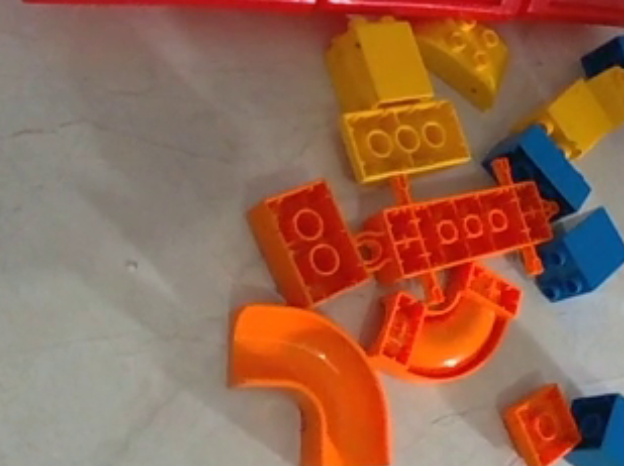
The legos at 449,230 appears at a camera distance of 14.4 in.
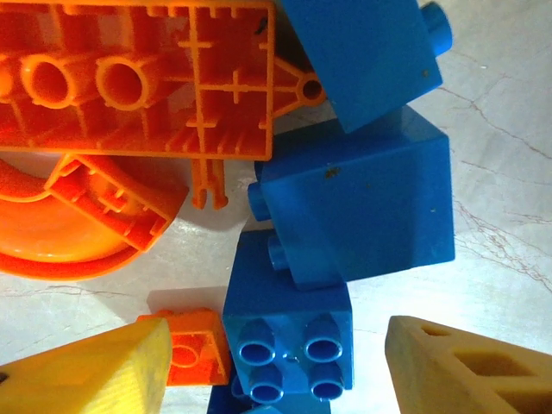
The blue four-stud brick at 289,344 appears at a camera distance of 3.3 in.
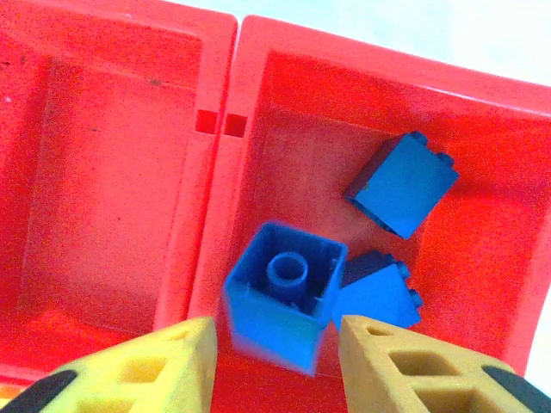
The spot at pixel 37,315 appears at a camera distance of 7.5 in.
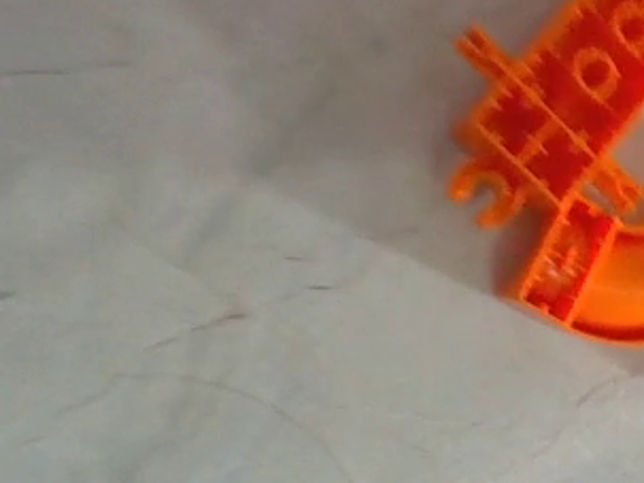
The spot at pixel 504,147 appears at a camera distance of 7.9 in.
